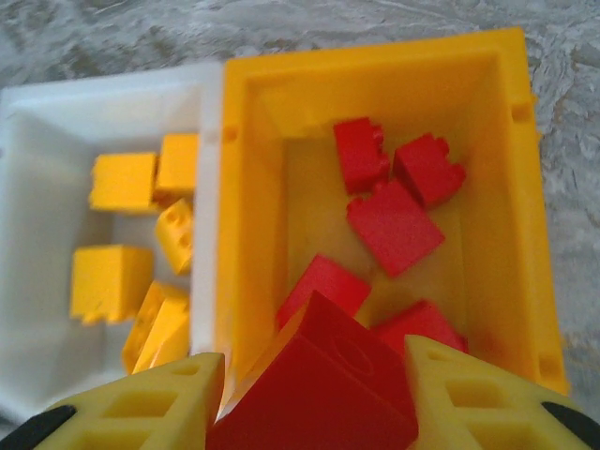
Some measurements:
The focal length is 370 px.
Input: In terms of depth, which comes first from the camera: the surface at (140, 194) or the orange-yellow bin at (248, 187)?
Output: orange-yellow bin at (248, 187)
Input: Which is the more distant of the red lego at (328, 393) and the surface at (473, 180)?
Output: surface at (473, 180)
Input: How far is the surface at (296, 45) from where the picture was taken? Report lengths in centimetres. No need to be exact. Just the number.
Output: 24
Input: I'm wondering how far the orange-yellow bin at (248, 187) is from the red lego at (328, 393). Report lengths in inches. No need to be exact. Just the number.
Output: 4
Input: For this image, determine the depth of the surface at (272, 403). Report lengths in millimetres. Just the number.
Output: 78
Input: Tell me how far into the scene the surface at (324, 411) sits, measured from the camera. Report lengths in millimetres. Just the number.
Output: 76
